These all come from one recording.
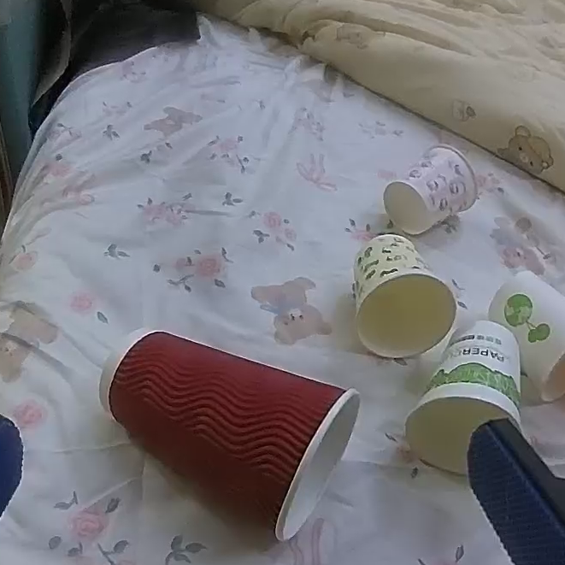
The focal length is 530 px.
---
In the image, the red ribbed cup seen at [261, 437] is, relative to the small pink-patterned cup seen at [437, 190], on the left.
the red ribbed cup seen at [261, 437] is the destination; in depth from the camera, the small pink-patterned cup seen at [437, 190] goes closer
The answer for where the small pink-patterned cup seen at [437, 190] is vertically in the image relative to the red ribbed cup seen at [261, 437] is up.
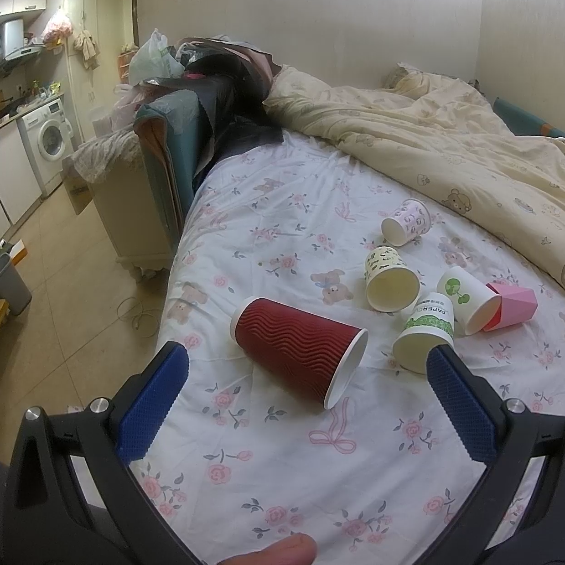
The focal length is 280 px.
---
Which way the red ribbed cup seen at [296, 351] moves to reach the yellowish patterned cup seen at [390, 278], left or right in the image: right.
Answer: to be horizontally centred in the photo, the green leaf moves left.
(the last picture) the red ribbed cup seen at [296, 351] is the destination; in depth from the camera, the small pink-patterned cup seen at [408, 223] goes closer
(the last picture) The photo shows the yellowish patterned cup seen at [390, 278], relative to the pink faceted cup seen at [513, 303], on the left.
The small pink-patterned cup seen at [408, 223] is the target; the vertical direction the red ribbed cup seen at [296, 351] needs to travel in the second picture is up.
